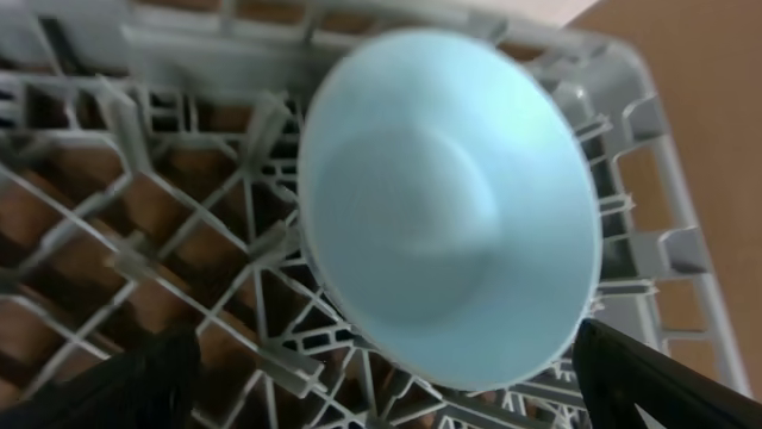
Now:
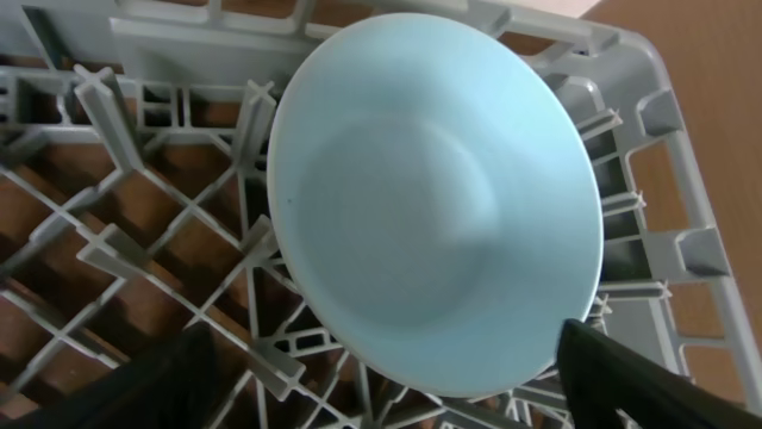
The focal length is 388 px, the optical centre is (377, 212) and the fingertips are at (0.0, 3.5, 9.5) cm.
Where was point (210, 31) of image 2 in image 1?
[221, 39]
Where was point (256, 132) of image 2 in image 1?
[266, 139]
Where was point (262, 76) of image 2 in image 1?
[270, 83]
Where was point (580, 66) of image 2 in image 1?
[571, 72]
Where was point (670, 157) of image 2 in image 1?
[656, 161]
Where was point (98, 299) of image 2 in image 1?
[110, 303]
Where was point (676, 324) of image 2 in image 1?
[661, 319]
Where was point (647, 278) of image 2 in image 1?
[633, 275]
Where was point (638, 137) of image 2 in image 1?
[625, 141]
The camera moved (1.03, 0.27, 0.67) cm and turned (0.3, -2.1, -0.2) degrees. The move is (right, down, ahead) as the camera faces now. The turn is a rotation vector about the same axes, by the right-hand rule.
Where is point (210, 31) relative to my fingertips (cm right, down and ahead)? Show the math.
Same point in image 1: (221, 39)
Lens distortion: small
Without the rotation = (221, 39) rotated by (-0.3, 2.1, 0.2) degrees = (238, 43)
Shift in x = 238 - 210 = 28 px
Pixels from centre = 238 - 377 = -139 px
Depth = (focal length * move right - pixels from centre * move ahead) / shift = (388 * 1.03 - (-139) * 0.67) / 28 = (399.64 - (-93.13)) / 28 = 492.77 / 28 = 17.6 cm
Right of the camera ≈ -7.7 cm
Down from the camera ≈ -8.3 cm
Offset = (right, down, depth) - fingertips = (-7.7, -8.3, 17.6) - (0.0, 3.5, 9.5) = (-7.7, -11.8, 8.1) cm
Between the fingers? no
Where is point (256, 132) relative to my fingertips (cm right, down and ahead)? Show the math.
Same point in image 1: (266, 139)
Lens distortion: small
Without the rotation = (266, 139) rotated by (-0.3, 2.1, 0.2) degrees = (282, 141)
Shift in x = 282 - 256 = 26 px
Pixels from centre = 282 - 377 = -95 px
Depth = (focal length * move right - pixels from centre * move ahead) / shift = (388 * 1.03 - (-95) * 0.67) / 26 = (399.64 - (-63.65)) / 26 = 463.29 / 26 = 17.8 cm
Right of the camera = (x - centre x) * depth / focal length = (256 - 377) * 17.8 / 388 = -5.6 cm
Down from the camera = (y - centre y) * depth / focal length = (132 - 212) * 17.8 / 388 = -3.7 cm
Offset = (right, down, depth) - fingertips = (-5.6, -3.7, 17.8) - (0.0, 3.5, 9.5) = (-5.6, -7.2, 8.3) cm
Between the fingers? no
